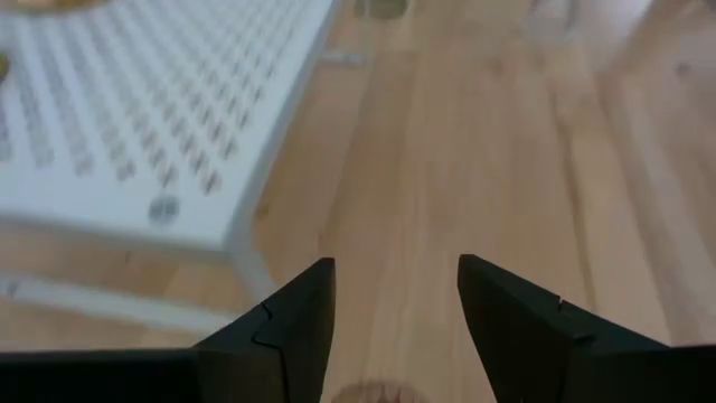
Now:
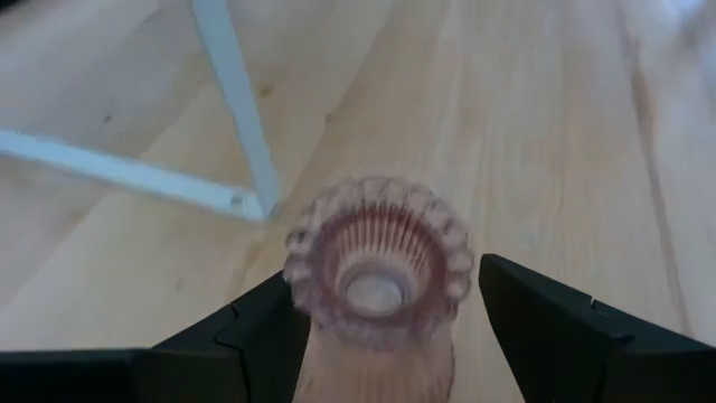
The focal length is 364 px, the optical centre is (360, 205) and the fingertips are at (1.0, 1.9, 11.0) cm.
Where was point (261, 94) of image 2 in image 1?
[259, 214]
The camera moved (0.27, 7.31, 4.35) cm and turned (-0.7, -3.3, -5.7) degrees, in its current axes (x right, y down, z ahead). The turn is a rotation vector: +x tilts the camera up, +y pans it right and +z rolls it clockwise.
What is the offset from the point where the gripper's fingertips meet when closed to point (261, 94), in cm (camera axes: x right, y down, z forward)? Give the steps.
Same point in image 1: (259, 214)
Lens distortion: small
With the camera's turn undone = (259, 214) rotated by (0.7, 3.3, 5.7) degrees = (281, 201)
Shift in y = 201 - 94 = 107 px
Pixels from centre = 201 - 205 = -4 px
Depth = (focal length * move down - pixels from centre * move ahead) / shift = (364 * 7.31 - (-4) * 4.35) / 107 = (2660.84 - (-17.4)) / 107 = 2678.24 / 107 = 25.0 cm
Right of the camera = (x - centre x) * depth / focal length = (261 - 360) * 25.0 / 364 = -6.8 cm
Down from the camera = (y - centre y) * depth / focal length = (94 - 205) * 25.0 / 364 = -7.6 cm
From the fingertips = (right, down, depth) - fingertips = (-6.8, -7.6, 25.0) - (1.0, 1.9, 11.0) = (-7.8, -9.5, 14.0) cm
Would the fingertips close on that exact spot? no
